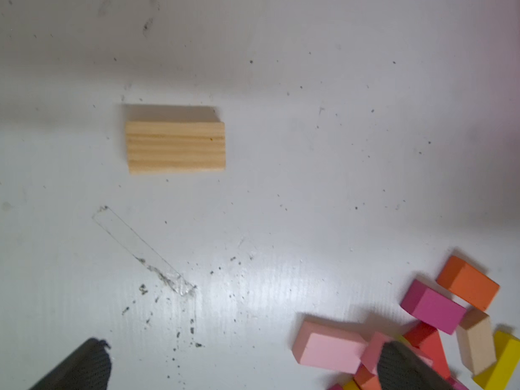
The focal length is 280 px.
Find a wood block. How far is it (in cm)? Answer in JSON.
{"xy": [167, 147], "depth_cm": 17.3}
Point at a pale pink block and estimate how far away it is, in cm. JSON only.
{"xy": [327, 347], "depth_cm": 23.6}
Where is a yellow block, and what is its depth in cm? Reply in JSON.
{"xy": [495, 378], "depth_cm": 30.1}
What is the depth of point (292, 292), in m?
0.23
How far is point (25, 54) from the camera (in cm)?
15.9
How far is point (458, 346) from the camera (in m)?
0.30
